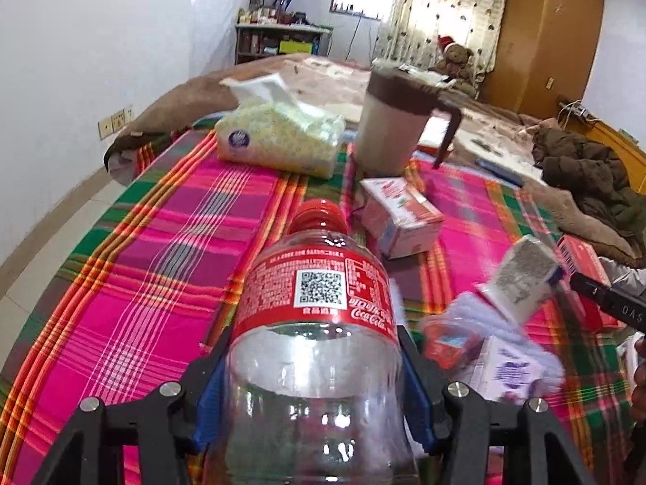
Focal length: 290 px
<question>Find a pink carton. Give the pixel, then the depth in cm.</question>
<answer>x=401, y=216, 23 centimetres</answer>
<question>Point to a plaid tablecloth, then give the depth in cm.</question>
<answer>x=151, y=261, 19 centimetres</answer>
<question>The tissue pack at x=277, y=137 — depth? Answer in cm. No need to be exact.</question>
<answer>About 28 centimetres from the camera.</answer>
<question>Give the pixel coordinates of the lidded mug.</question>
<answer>x=396, y=123</answer>
